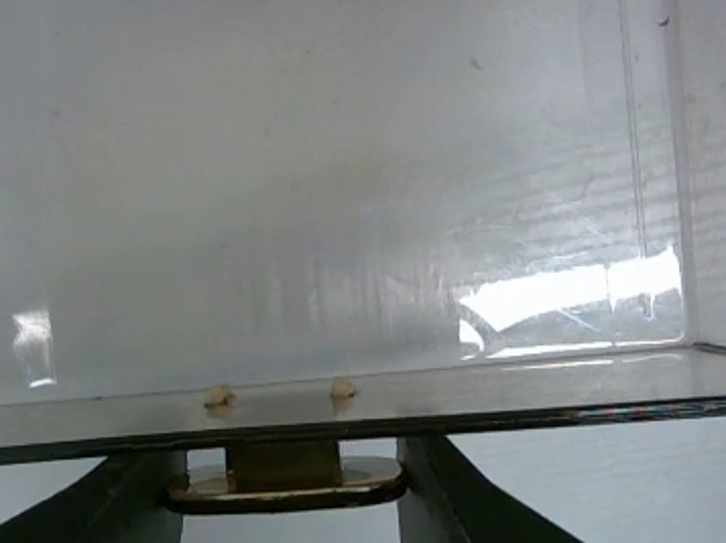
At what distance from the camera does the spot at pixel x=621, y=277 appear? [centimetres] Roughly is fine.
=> It's roughly 25 centimetres from the lens.
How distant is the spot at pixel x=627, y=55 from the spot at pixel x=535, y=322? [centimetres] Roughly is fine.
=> Looks like 8 centimetres.
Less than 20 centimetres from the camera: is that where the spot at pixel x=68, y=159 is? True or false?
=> false
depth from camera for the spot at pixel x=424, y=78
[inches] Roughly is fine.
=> Roughly 10 inches.
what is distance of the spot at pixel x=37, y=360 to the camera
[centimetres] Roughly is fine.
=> About 25 centimetres.
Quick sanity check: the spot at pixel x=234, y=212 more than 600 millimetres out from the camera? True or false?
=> false
